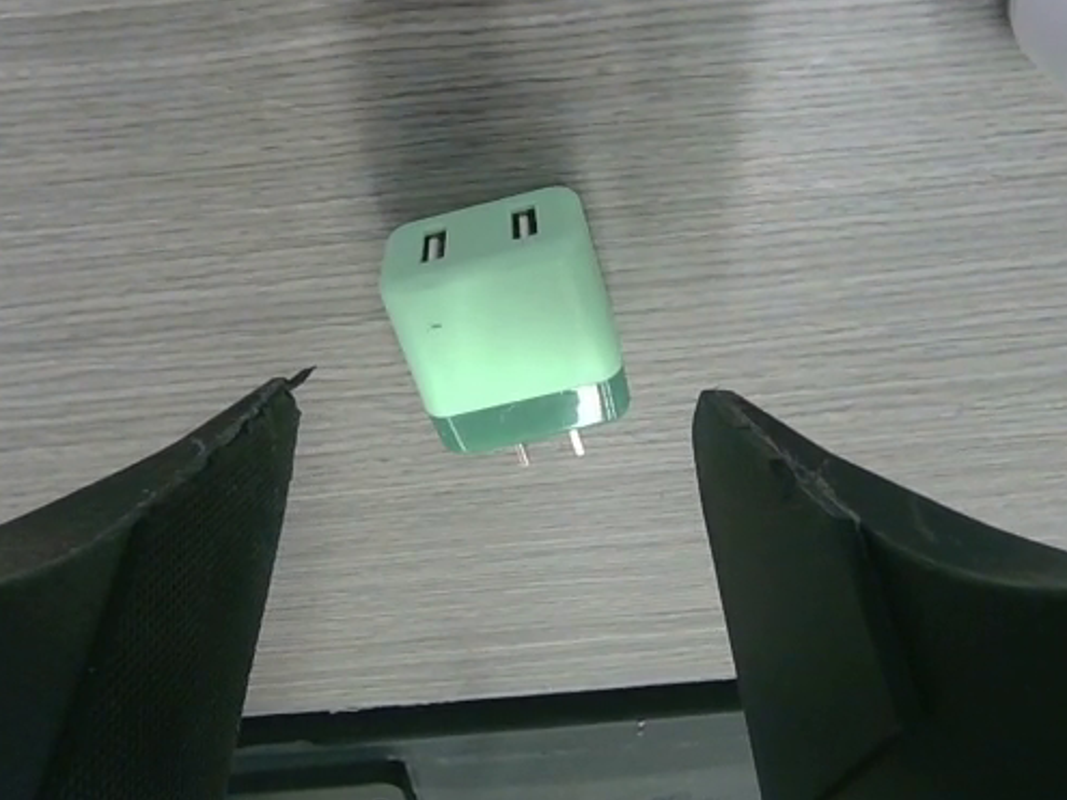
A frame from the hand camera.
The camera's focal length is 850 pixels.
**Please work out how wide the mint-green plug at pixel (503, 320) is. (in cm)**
4.0 centimetres, roughly.

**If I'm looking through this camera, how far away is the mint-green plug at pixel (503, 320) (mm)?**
The mint-green plug at pixel (503, 320) sits about 158 millimetres away.

